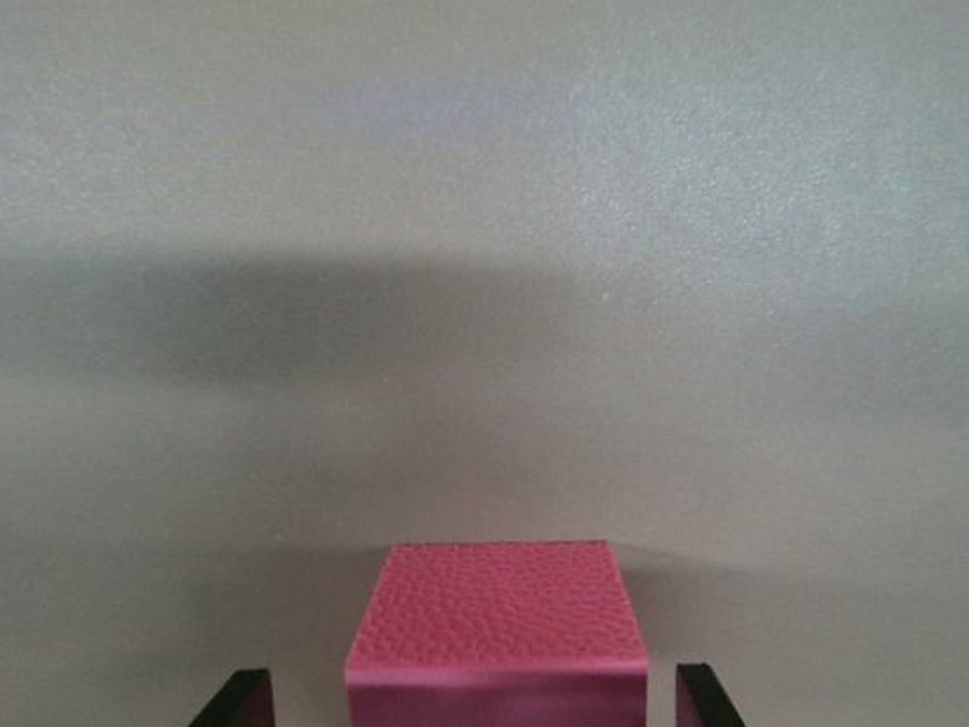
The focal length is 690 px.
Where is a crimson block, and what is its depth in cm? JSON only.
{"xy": [495, 667], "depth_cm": 13.4}
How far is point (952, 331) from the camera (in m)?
0.174
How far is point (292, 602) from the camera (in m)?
0.194
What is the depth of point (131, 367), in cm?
17.8
